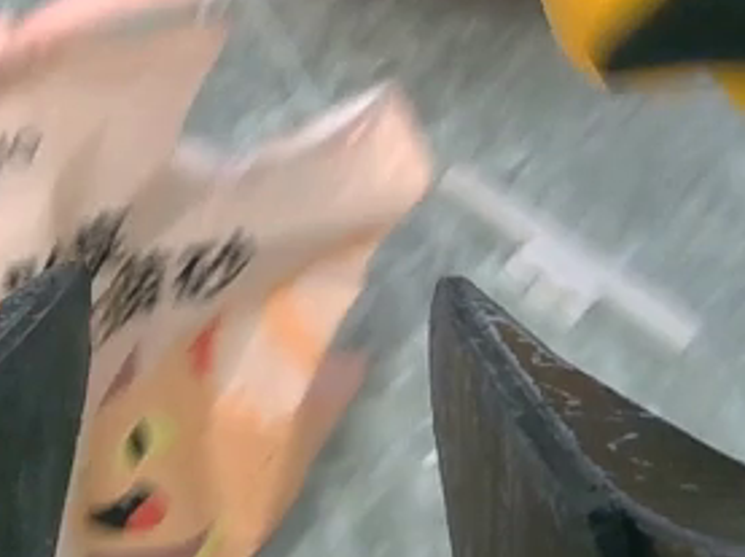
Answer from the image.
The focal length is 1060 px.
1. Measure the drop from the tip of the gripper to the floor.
33 centimetres
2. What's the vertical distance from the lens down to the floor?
47 centimetres
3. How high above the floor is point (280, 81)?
0 centimetres
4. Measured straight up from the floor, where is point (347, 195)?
15 centimetres
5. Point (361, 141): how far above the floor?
16 centimetres
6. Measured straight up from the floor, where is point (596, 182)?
0 centimetres
